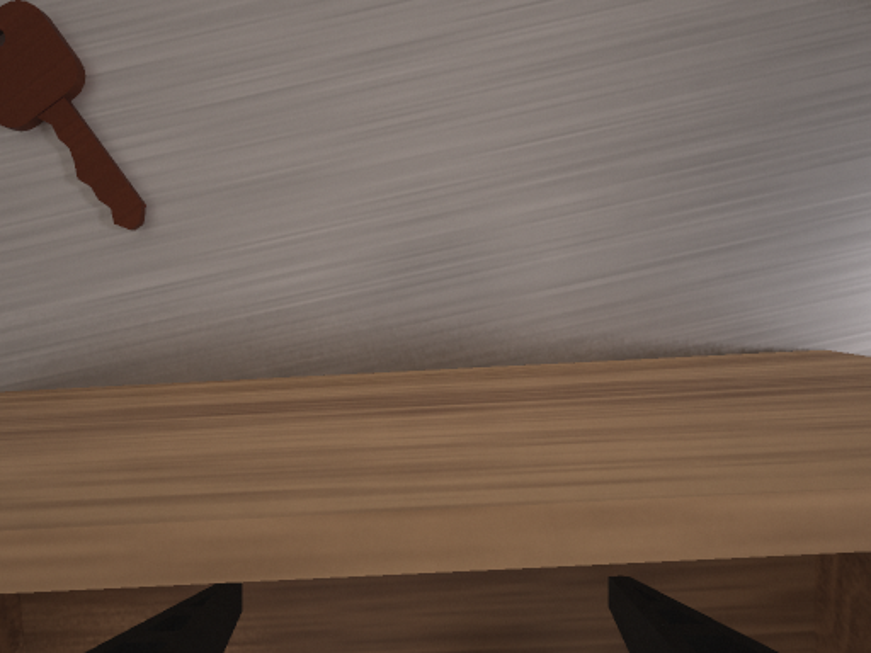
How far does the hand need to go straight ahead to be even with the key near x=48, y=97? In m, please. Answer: 0.009 m
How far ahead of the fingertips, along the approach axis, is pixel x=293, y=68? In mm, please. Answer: 11 mm
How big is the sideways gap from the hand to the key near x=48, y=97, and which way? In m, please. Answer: Left by 0.078 m
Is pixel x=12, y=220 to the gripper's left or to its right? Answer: Left
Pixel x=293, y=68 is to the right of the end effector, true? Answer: No
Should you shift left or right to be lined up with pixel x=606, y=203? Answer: Right
